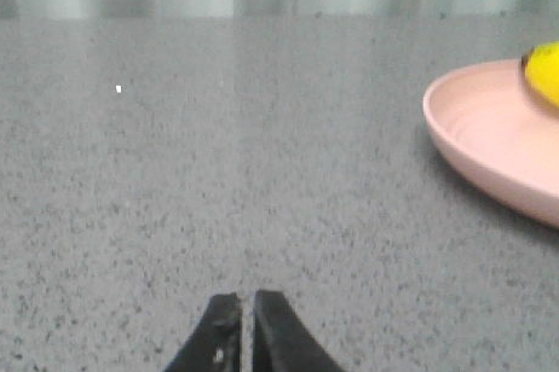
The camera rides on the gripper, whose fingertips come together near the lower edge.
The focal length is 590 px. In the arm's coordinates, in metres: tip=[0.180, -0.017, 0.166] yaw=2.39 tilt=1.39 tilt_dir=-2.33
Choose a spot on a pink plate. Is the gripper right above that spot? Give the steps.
Pink plate: pixel (516, 152)
Where the gripper would land: below the image
Error right in the image ≈ 0.153 m
Error up in the image ≈ 0.207 m
Image right, in the arm's axes = (cos(yaw), sin(yaw)) = (cos(2.39), sin(2.39)) = (-0.731, 0.683)
Image up, in the arm's axes = (-sin(yaw), cos(yaw)) = (-0.683, -0.731)
Move = error right × image right + error up × image up = 0.153 × (-0.731, 0.683) + 0.207 × (-0.683, -0.731) = (-0.253, -0.047) m
New position = tip + move = (0.180, -0.017) + (-0.253, -0.047) = (-0.073, -0.064) m
Distance to move = √((-0.253)² + (-0.047)²) = 0.257 m
Lined up (within 0.02 m)? 0.257 ≥ 0.02, so no
